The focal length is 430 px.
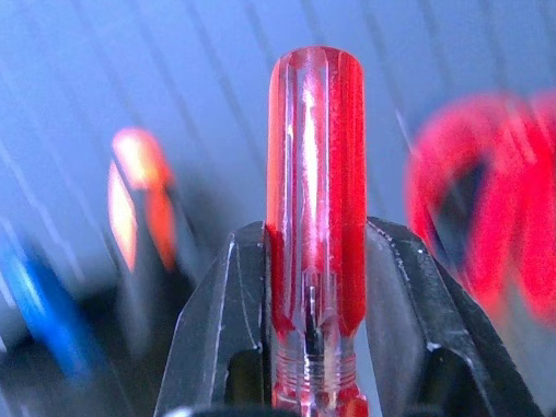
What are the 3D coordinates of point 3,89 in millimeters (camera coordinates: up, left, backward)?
(62, 143, -223)

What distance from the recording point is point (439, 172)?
0.218 m

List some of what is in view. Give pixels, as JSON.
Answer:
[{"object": "clear red plastic handle", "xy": [315, 228]}]

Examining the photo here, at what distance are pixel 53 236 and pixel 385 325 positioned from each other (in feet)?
0.756

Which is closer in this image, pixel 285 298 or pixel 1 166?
pixel 285 298

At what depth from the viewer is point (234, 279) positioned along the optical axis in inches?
2.98

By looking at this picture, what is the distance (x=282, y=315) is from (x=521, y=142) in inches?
6.83

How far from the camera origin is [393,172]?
0.222 m

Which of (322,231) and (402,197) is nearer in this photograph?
(322,231)

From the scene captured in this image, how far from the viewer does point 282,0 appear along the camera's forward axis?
7.78 inches

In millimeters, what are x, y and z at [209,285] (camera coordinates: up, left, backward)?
(-14, 12, -78)

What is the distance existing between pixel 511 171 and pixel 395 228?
151 millimetres

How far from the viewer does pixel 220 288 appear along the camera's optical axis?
7.4 centimetres

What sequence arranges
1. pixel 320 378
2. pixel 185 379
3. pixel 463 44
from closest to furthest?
pixel 185 379
pixel 320 378
pixel 463 44

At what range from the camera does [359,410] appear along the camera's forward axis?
0.316 feet

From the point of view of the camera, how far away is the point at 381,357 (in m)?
0.083

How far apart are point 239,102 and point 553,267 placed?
0.192m

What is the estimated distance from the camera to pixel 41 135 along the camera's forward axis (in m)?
0.231
